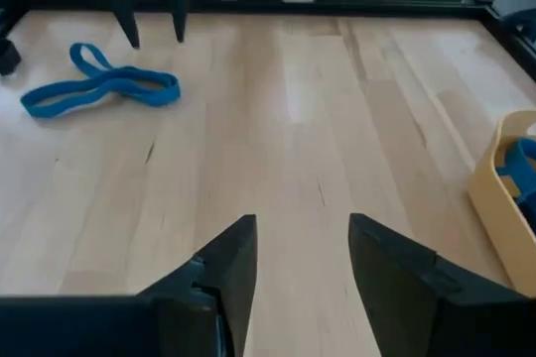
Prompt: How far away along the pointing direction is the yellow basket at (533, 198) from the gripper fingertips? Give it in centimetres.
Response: 12.9 cm

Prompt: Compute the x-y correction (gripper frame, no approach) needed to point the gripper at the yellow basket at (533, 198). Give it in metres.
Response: right by 0.193 m, then down by 0.047 m

